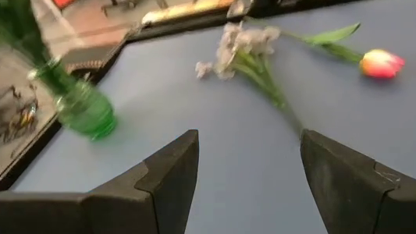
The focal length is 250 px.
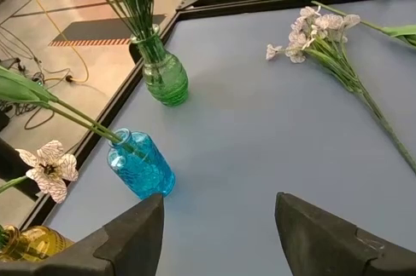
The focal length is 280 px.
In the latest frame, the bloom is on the left.
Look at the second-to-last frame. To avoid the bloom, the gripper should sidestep left.
